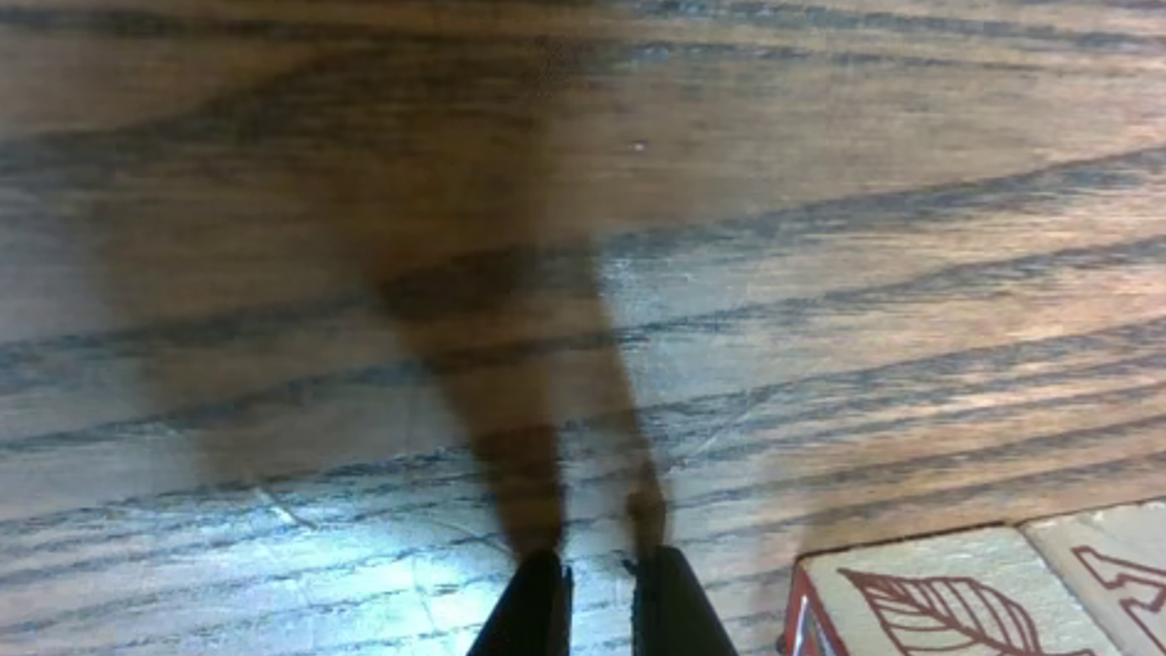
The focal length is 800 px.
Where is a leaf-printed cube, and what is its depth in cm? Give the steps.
Pixel: (947, 654)
Edge pixels: (787, 638), (1105, 638)
Size in pixels = 1105 - 787 = 318 px
Physical size ≈ 3.7 cm
Distance from the camera = focal length * physical size / size in pixels = 800 * 3.7 / 318 = 9.3 cm
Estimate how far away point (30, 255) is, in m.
0.07
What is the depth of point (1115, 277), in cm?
8.9
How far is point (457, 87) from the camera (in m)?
0.07
